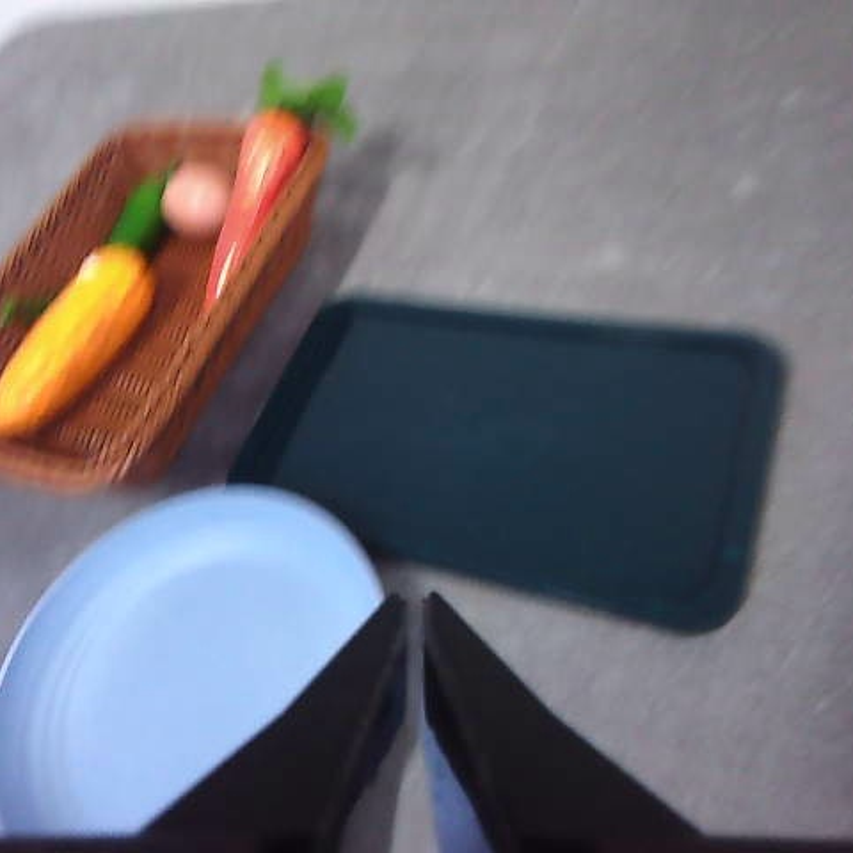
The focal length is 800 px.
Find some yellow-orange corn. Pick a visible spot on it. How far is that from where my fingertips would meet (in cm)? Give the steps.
Where the fingertips would meet: pixel (416, 616), depth ≈ 12.3 cm
Yellow-orange corn: pixel (71, 338), depth ≈ 49.1 cm
Ahead = object depth − fingertip depth = 49.1 − 12.3 = 36.8 cm
Right of the fingertips ≈ -20.8 cm
Down from the fingertips ≈ -8.2 cm
Distance = √(ahead² + right² + down²) = √(36.8² + (-20.8)² + (-8.2)²) = 43.1 cm
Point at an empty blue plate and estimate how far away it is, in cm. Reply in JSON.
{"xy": [185, 651], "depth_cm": 39.6}
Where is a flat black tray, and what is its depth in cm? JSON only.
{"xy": [519, 454], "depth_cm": 40.6}
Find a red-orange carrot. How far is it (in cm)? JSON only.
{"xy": [246, 198], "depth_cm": 49.9}
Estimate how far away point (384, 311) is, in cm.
49.1
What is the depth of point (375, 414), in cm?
44.7
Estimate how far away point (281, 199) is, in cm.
49.0
